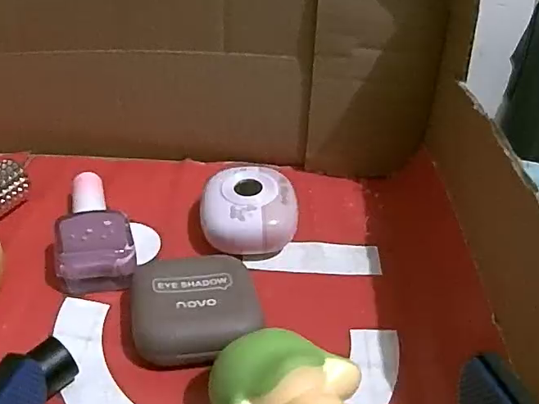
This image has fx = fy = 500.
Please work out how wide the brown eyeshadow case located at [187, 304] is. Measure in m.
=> That'd be about 0.047 m.
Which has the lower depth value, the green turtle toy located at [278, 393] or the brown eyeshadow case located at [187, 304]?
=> The green turtle toy sits closer.
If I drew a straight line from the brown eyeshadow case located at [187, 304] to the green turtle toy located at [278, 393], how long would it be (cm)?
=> I'd say 5.8 cm.
